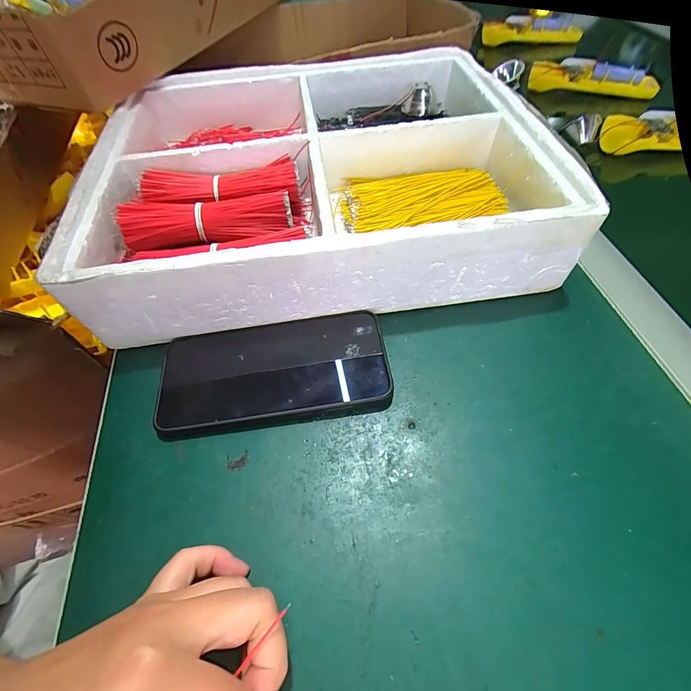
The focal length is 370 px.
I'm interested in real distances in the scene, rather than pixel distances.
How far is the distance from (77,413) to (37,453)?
80 millimetres

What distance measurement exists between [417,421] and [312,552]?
10.4cm

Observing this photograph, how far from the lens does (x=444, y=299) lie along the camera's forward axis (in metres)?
0.295

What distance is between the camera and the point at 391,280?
269mm

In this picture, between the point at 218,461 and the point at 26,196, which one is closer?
the point at 218,461

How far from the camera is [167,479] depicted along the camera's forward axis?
238 mm

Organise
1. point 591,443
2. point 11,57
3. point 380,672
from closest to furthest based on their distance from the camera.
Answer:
point 380,672 → point 591,443 → point 11,57

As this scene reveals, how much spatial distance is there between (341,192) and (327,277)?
5.54 inches

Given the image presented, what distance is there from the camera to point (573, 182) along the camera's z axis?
10.37 inches

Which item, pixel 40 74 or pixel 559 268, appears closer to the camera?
pixel 559 268

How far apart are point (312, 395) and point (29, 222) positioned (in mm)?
396

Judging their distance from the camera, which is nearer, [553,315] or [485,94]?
[553,315]

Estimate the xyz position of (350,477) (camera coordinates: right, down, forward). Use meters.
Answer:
(0.003, 0.084, 0.233)

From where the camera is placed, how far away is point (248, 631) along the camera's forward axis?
0.154 meters

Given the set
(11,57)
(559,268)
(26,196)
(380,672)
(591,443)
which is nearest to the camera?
(380,672)

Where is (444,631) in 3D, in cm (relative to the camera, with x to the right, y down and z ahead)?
(5.1, 14.6, 18.7)

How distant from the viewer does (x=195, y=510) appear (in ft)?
0.742

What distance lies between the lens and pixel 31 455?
0.454 metres

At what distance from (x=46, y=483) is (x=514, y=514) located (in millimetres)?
602

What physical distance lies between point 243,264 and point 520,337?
0.702ft

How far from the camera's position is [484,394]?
26.0 cm

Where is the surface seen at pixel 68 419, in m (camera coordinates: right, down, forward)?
(-0.334, 0.089, 0.441)

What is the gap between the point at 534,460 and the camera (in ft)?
0.762
